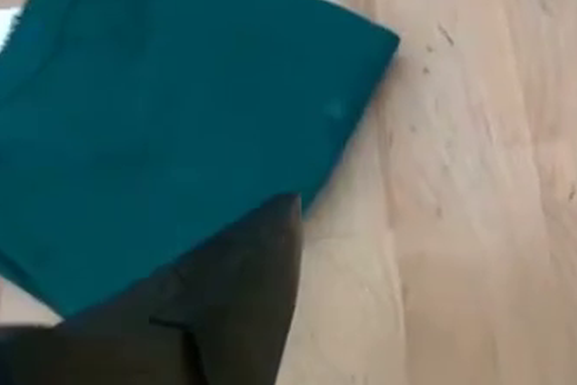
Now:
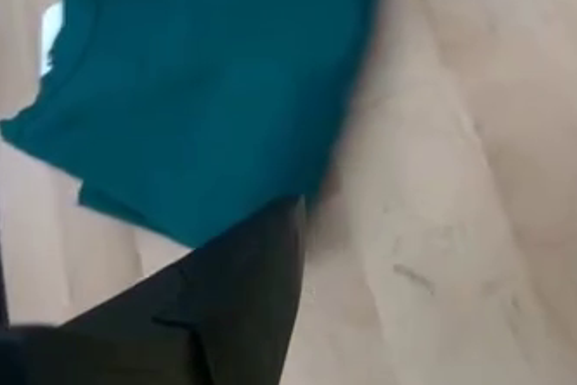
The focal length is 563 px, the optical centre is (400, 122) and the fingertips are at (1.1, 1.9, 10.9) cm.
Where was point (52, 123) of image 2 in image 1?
out of view
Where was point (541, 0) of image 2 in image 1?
[486, 200]
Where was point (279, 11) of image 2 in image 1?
[255, 130]
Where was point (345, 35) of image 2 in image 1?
[311, 174]
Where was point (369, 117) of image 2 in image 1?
[309, 250]
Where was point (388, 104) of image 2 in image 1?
[326, 244]
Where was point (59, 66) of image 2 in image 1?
out of view
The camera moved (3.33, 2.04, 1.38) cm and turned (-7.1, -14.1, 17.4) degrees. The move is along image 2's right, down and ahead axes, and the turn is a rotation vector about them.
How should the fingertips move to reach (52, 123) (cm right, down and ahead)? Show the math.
Same point in image 1: out of view, so can't triangulate
Depth ≈ 18.8 cm
Right of the camera = (x − centre x) × depth / focal length = (52 − 400) × 18.8 / 563 = -11.6 cm
Down from the camera = (y − centre y) × depth / focal length = (123 − 122) × 18.8 / 563 = 0.0 cm
Offset = (right, down, depth) − fingertips = (-11.6, 0.0, 18.8) − (1.1, 1.9, 10.9) = (-12.7, -1.9, 7.9) cm
Would closing now pinch that exact spot? no
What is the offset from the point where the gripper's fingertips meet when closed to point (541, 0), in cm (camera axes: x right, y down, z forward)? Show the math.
Same point in image 1: (486, 200)
Lens distortion: small
With the camera's turn undone = (486, 200) rotated by (7.1, 14.1, -17.4) degrees = (644, 80)
Shift in x = 644 − 541 = 103 px
Pixels from centre = 644 − 400 = 244 px
Depth = (focal length × move right − pixels from centre × move ahead) / shift = (563 × 3.33 − 244 × 1.38) / 103 = (1874.79 − 336.72) / 103 = 1538.07 / 103 = 14.9 cm
Right of the camera = (x − centre x) × depth / focal length = (541 − 400) × 14.9 / 563 = 3.7 cm
Down from the camera = (y − centre y) × depth / focal length = (0 − 122) × 14.9 / 563 = -3.2 cm
Offset = (right, down, depth) − fingertips = (3.7, -3.2, 14.9) − (1.1, 1.9, 10.9) = (2.6, -5.1, 4.0) cm
Would closing now pinch that exact spot? no
